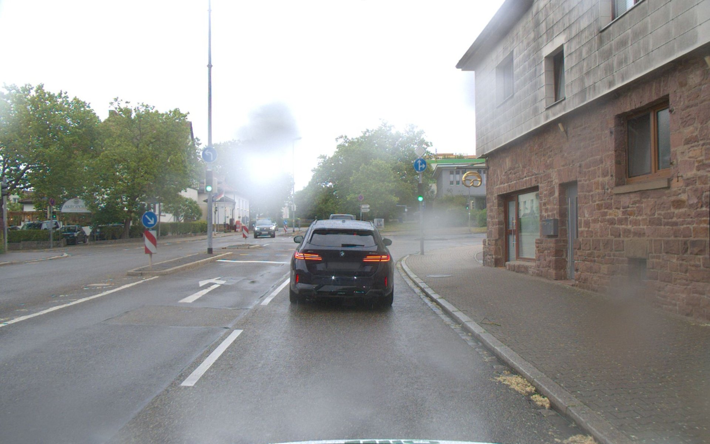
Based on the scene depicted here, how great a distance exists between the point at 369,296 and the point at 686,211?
4909mm

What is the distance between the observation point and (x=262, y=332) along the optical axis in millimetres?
8158

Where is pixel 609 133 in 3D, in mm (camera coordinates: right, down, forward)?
(4558, -1488, 10935)

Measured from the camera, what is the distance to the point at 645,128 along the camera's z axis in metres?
10.3

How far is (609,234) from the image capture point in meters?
11.0

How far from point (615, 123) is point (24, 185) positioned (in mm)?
48017

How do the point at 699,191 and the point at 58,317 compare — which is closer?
the point at 699,191

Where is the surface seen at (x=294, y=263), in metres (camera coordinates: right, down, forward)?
(-1.09, 0.72, 9.87)

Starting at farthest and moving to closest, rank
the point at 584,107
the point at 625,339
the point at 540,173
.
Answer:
1. the point at 540,173
2. the point at 584,107
3. the point at 625,339

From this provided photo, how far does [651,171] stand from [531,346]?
15.6ft

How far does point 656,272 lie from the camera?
9.24 metres

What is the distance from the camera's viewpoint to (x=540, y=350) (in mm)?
6810

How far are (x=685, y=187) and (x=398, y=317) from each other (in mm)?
4696

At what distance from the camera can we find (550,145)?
13715mm

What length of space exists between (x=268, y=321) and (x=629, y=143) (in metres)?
6.95

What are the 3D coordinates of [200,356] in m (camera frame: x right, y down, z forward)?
(-1.79, 1.46, 6.65)

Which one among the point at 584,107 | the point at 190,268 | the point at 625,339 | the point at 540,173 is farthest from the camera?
the point at 190,268

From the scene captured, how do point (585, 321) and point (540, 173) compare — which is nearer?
point (585, 321)

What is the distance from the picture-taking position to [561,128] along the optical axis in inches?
512

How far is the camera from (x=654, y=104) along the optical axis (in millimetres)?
9661

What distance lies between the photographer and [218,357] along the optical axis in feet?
21.5

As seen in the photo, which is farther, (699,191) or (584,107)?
(584,107)

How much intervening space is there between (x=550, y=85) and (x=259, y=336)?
8.72 meters
